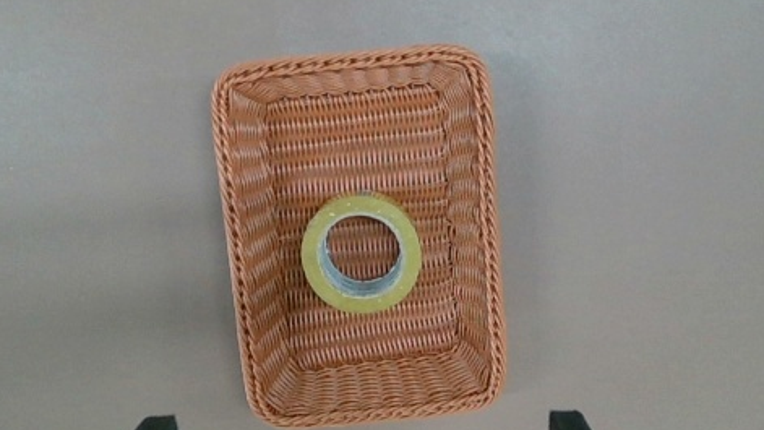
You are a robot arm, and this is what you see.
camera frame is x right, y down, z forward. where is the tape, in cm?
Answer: (-5.3, 9.2, 58.5)
